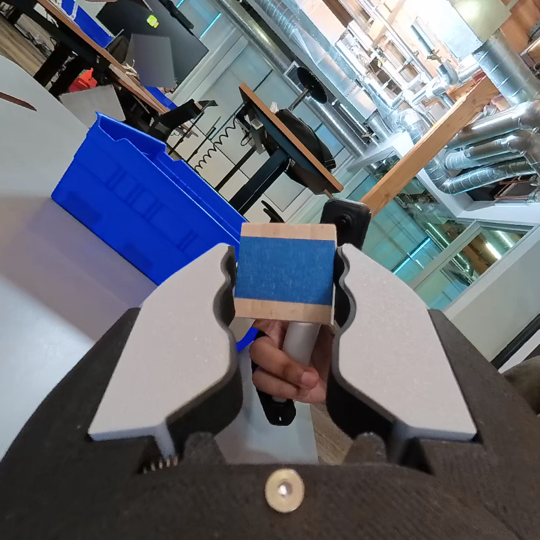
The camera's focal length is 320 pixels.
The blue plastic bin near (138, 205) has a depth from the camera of 0.35 metres.
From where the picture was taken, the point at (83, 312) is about 0.26 metres away.
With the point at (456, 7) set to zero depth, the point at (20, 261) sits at -1.84 metres.
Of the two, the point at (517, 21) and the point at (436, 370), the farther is the point at (517, 21).
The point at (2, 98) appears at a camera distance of 0.47 metres.
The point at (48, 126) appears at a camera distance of 0.52 metres.
